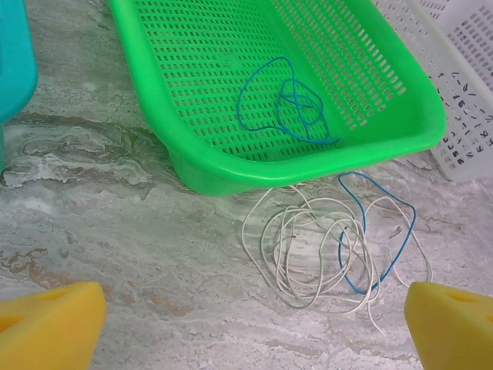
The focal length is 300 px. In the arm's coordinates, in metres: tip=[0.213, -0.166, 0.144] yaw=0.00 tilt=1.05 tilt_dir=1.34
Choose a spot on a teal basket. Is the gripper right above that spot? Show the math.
Teal basket: at (18, 62)
Where the gripper would land: (180, 337)
Offset right in the picture ≈ -0.101 m
Offset up in the picture ≈ 0.094 m
Picture right, in the arm's axes = (cos(yaw), sin(yaw)) = (cos(0.00), sin(0.00)) = (1.000, 0.000)
Picture up, in the arm's axes = (-sin(yaw), cos(yaw)) = (0.000, 1.000)
Move = offset right * picture right + offset up * picture up = -0.101 * (1.000, 0.000) + 0.094 * (0.000, 1.000) = (-0.101, 0.094) m
Target = tip + move = (0.213, -0.166) + (-0.101, 0.094) = (0.112, -0.072) m
Length of the move = sqrt((-0.101)^2 + 0.094^2) = 0.138 m
Lined up (within 0.02 m)? 0.138 >= 0.02, so no
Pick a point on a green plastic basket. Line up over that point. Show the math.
Green plastic basket: at (194, 52)
Where the gripper would land: (180, 337)
Offset right in the picture ≈ -0.022 m (as if seen from straight overhead; perspective puts the point's pixel right of the landing spot)
Offset up in the picture ≈ 0.272 m
Picture right, in the arm's axes = (cos(yaw), sin(yaw)) = (cos(0.00), sin(0.00)) = (1.000, 0.000)
Picture up, in the arm's axes = (-sin(yaw), cos(yaw)) = (0.000, 1.000)
Move = offset right * picture right + offset up * picture up = -0.022 * (1.000, 0.000) + 0.272 * (0.000, 1.000) = (-0.022, 0.272) m
Target = tip + move = (0.213, -0.166) + (-0.022, 0.272) = (0.191, 0.106) m
Length of the move = sqrt((-0.022)^2 + 0.272^2) = 0.273 m
Already lined up (within 0.02 m)? 0.273 >= 0.02, so no
